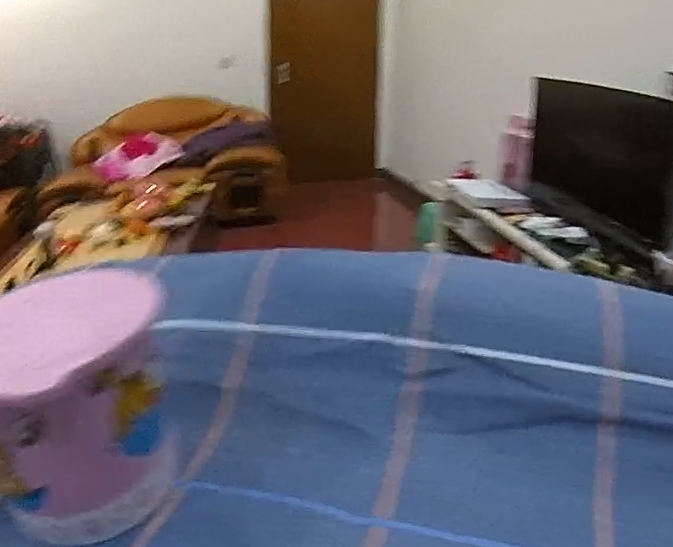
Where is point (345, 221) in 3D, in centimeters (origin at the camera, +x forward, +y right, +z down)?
(337.7, 5.7, -33.6)

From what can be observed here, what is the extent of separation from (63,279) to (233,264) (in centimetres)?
10.3

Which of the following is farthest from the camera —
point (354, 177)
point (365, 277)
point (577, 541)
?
point (354, 177)

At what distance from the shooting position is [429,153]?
3.47 meters

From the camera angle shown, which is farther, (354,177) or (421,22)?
(354,177)

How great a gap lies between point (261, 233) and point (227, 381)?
295.7 centimetres

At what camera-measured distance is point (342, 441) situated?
22.3 centimetres

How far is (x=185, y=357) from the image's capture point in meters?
0.27

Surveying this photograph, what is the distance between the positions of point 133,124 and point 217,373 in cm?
365.9

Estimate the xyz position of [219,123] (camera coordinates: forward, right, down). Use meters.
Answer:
(3.563, -0.815, -1.085)

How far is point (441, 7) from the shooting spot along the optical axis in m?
3.07

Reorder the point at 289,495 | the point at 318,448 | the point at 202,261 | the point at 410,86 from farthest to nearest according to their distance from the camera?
the point at 410,86 > the point at 202,261 > the point at 318,448 > the point at 289,495

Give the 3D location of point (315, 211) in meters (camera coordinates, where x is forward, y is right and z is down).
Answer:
(3.599, -0.143, -0.430)

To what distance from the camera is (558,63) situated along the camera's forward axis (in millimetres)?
1969

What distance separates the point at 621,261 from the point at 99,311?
148.8 centimetres

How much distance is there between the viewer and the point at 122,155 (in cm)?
309.3

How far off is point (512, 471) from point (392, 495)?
0.172ft

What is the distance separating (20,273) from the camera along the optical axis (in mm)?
1438

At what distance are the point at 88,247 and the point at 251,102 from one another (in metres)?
2.70

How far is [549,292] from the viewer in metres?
0.24

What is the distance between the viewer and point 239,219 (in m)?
3.19

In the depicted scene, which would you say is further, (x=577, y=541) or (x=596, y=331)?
(x=596, y=331)
